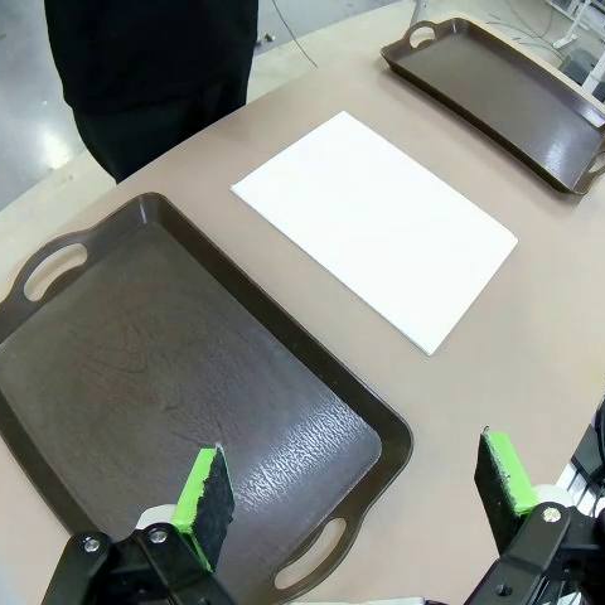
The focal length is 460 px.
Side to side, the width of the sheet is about 0.29 metres.
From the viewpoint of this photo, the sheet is 0.52 metres away.
